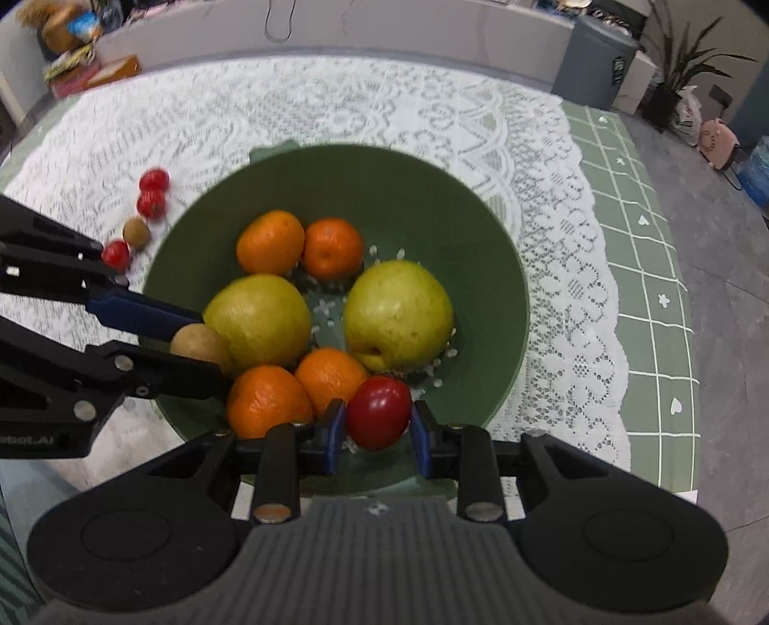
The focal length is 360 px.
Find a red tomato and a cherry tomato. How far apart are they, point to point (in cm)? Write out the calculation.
Red tomato: pixel (380, 406), depth ~ 13.8 cm
Cherry tomato: pixel (150, 205), depth ~ 26.8 cm
Gap across the image ~ 25.1 cm
Depth gap = 26.8 - 13.8 = 13.0 cm
Straight-line distance = sqrt(gap across the image**2 + depth gap**2) = sqrt(25.1**2 + 13.0**2) = 28.3 cm
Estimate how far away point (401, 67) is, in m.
0.402
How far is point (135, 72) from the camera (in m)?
1.240
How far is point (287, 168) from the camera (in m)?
0.209
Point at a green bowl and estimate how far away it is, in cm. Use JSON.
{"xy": [404, 205], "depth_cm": 22.4}
